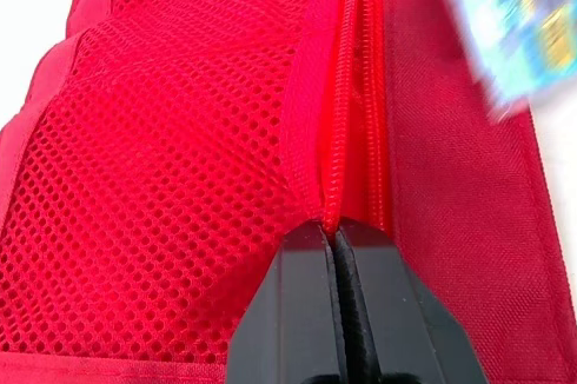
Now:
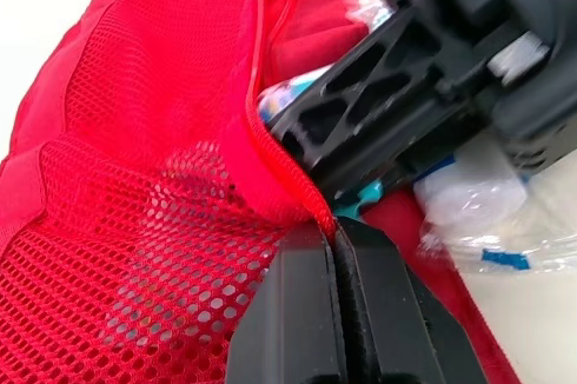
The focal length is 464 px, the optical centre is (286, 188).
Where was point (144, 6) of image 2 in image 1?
out of view
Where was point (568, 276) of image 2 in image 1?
out of view
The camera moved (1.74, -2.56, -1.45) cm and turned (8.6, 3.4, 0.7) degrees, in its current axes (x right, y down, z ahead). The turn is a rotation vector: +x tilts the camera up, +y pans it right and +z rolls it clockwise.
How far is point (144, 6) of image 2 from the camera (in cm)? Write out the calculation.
In image 1: out of view, so can't triangulate
Depth ≈ 24.8 cm
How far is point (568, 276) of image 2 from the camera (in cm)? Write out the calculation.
In image 1: out of view, so can't triangulate
Depth ≈ 12.4 cm
